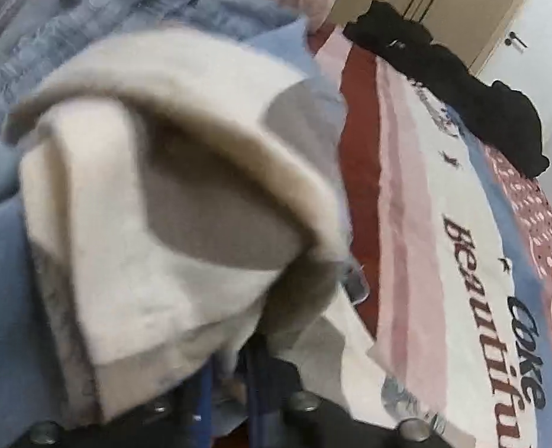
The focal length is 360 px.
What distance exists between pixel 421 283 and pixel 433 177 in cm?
22.7

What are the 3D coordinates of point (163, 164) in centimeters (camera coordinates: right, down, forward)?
(-2.2, -1.2, 6.9)

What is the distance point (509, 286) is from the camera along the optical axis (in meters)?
0.367

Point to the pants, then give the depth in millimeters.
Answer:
(171, 170), 70 millimeters

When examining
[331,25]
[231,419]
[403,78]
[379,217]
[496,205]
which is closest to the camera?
[231,419]

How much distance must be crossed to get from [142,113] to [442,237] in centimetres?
36.0

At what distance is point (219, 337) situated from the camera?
0.076 m

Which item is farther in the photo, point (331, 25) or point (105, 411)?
point (331, 25)

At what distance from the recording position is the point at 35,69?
0.159m

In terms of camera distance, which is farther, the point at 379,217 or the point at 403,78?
the point at 403,78

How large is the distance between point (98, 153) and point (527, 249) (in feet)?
1.976

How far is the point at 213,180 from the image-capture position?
0.235 ft

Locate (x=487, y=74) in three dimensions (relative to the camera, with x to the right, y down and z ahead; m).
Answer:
(1.541, -1.058, 2.106)

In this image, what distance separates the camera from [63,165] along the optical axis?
0.194ft

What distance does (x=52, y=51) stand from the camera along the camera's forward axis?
163mm

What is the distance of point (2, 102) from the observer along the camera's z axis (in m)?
0.150

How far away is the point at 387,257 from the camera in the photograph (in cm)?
29.0

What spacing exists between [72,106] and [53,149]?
0.013 metres
